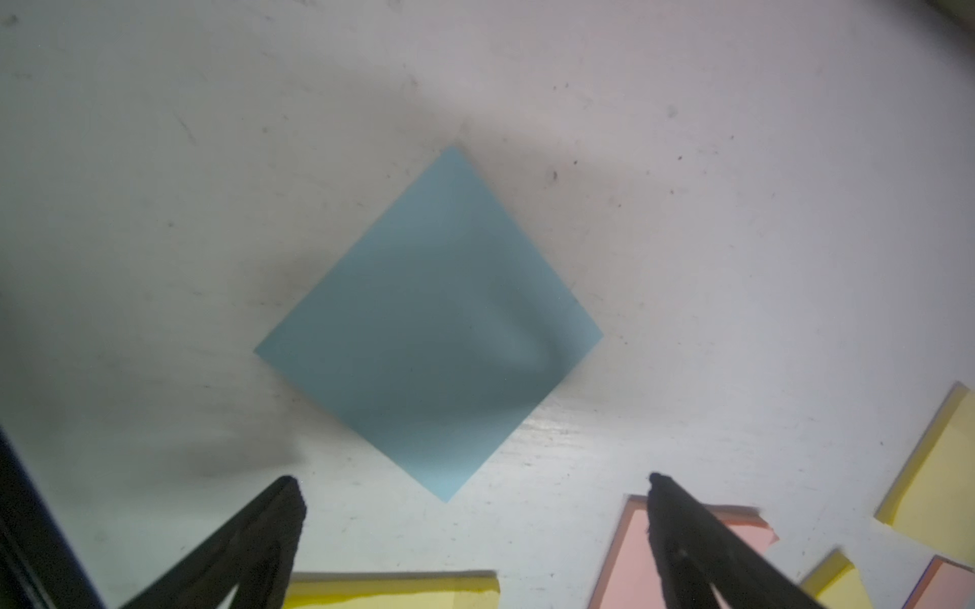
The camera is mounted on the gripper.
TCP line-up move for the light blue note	left: 2 cm, up: 3 cm
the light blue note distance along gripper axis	3 cm
